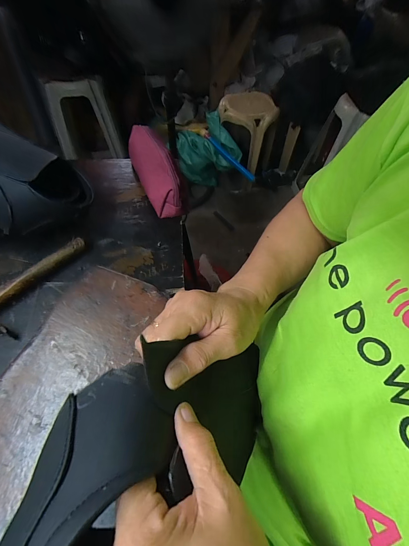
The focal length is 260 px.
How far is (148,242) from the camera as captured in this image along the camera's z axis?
1.383ft

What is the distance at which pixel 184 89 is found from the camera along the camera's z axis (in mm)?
1418

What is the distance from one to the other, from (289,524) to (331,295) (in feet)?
0.80

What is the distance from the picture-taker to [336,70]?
1305 millimetres

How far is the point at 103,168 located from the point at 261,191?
1.26 m

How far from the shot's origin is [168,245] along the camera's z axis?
1.377 feet

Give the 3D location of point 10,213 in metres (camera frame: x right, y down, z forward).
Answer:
(-0.270, -0.083, 0.355)

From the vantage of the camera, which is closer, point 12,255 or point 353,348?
point 353,348

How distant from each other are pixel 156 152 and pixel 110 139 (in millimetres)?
1445

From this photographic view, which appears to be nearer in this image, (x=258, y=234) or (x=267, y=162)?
(x=258, y=234)

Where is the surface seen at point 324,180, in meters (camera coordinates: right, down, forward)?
(0.130, -0.100, 0.277)

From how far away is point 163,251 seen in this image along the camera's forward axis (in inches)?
16.16

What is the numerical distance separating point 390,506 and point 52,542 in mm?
176

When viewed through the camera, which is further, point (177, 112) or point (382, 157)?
point (177, 112)

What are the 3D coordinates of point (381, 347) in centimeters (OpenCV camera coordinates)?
(11.5, 4.8, 16.5)

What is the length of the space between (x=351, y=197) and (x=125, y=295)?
0.932 feet

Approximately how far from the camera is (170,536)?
12.1 cm

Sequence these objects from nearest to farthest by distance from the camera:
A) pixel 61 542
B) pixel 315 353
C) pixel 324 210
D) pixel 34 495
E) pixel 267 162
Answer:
pixel 61 542 < pixel 34 495 < pixel 315 353 < pixel 324 210 < pixel 267 162

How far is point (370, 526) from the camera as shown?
15.4cm

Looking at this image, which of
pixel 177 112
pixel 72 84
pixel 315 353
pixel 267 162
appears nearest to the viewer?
pixel 315 353

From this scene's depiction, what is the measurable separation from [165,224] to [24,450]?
34.3 centimetres

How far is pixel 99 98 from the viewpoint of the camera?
1459mm

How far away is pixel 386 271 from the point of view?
0.546 feet
